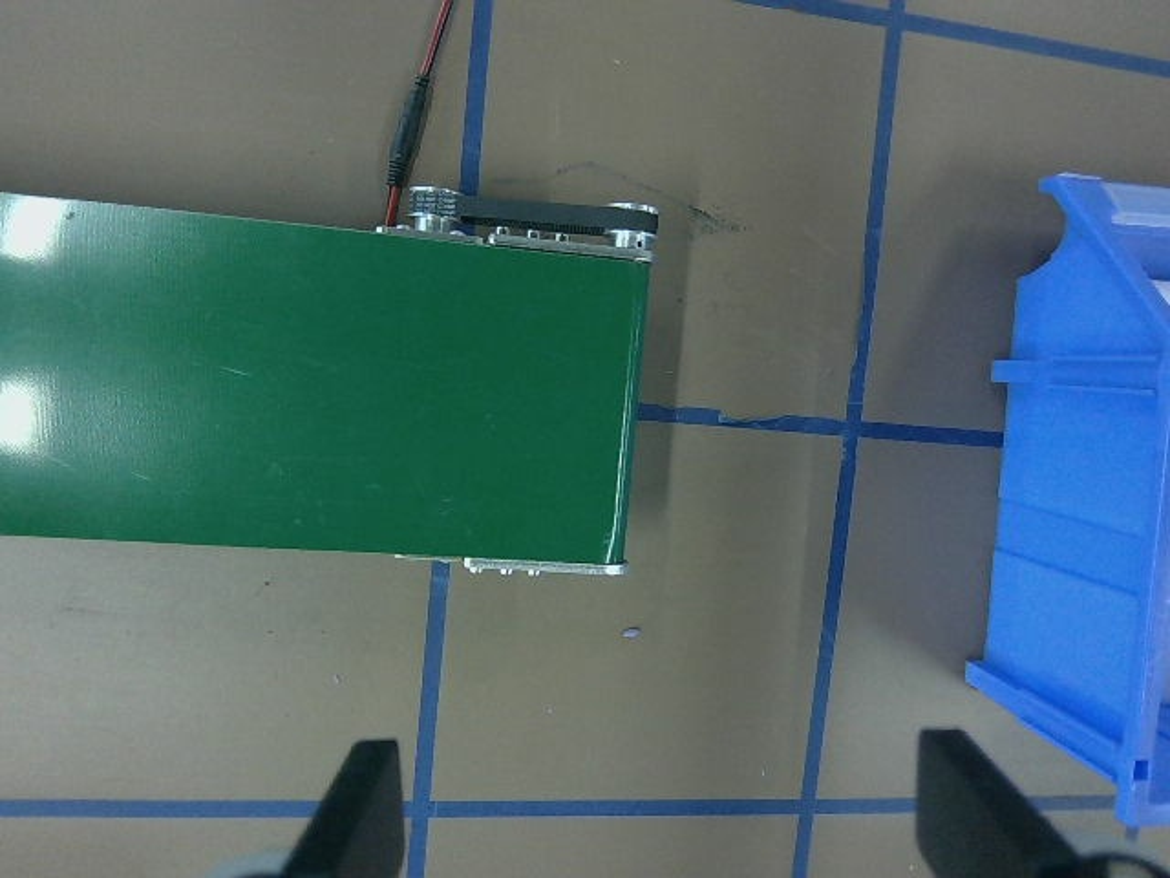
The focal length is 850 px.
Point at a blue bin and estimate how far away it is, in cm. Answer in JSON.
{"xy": [1074, 657], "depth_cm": 45.7}
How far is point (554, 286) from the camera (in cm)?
40.1
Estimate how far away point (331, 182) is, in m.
0.445
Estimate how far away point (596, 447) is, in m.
0.412
